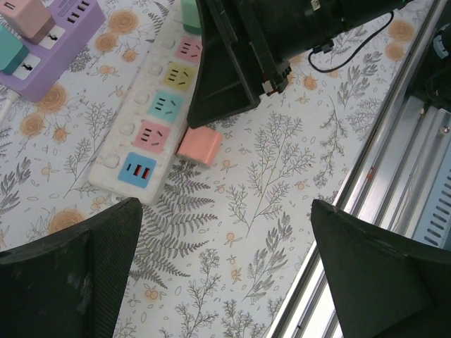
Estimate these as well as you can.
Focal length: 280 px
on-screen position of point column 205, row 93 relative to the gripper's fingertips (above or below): Above.
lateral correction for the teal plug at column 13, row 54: Left.
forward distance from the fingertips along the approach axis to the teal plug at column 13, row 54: 220 millimeters.
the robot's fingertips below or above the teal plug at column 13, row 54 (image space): Below.
